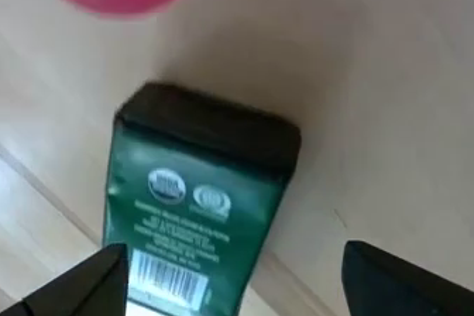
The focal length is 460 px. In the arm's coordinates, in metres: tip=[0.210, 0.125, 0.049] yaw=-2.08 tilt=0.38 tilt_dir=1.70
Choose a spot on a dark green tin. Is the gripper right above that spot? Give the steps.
Dark green tin: at (198, 210)
Going straight down, the gripper lands at: (262, 188)
Gap right in the image ≈ -0.020 m
Gap up in the image ≈ -0.013 m
Image right, in the arm's axes = (cos(yaw), sin(yaw)) = (cos(-2.08), sin(-2.08)) = (-0.487, -0.873)
Image up, in the arm's axes = (-sin(yaw), cos(yaw)) = (0.873, -0.487)
Move = gap right × image right + gap up × image up = -0.020 × (-0.487, -0.873) + (-0.013) × (0.873, -0.487) = (-0.002, 0.024) m
Goal = tip + move = (0.210, 0.125) + (-0.002, 0.024) = (0.208, 0.149) m
Distance to move = √((-0.002)² + 0.024²) = 0.024 m
Lined up (within 0.02 m)? 0.024 ≥ 0.02, so no
